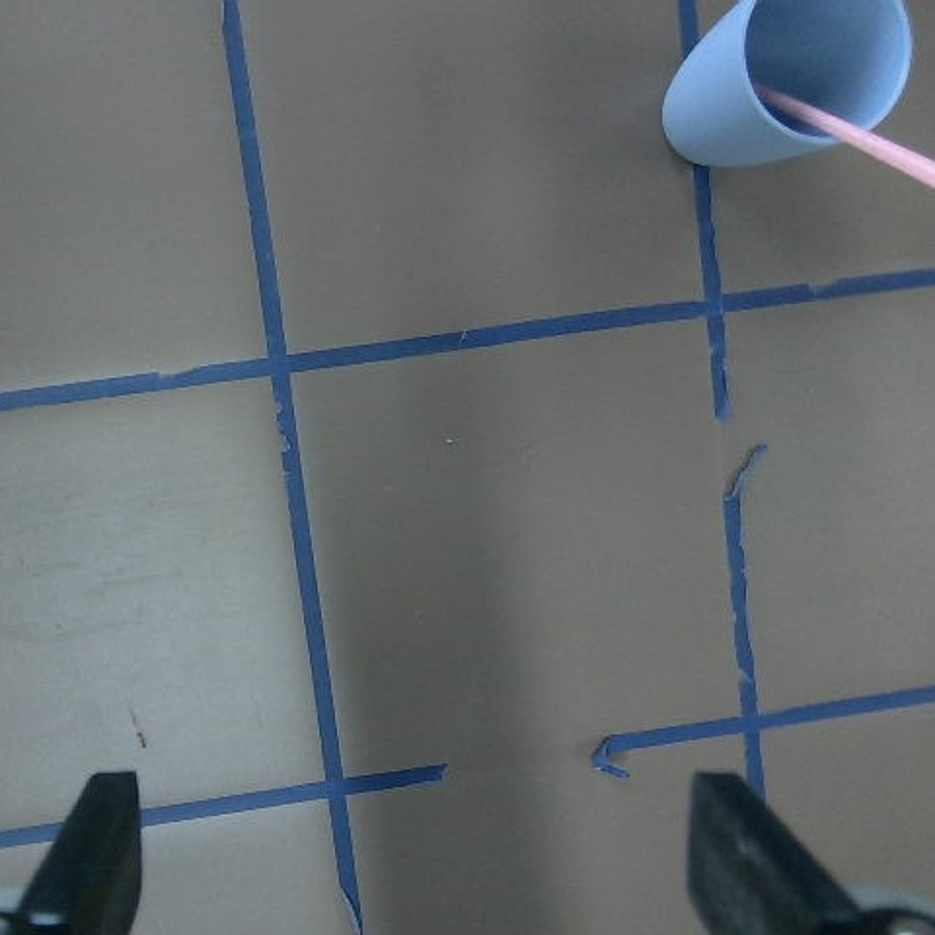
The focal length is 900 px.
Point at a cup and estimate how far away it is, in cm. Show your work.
Position in the image: (743, 117)
Edges: (671, 84), (906, 84)
Size in the image = 906 - 671 = 235 px
Actual size ~ 10.5 cm
Distance from the camera = focal length * actual size / size in the image = 900 * 10.5 / 235 = 40.2 cm
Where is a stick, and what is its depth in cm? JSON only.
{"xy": [879, 147], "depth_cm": 37.4}
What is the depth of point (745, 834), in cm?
12.6
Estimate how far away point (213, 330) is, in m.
0.486
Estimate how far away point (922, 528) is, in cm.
51.8
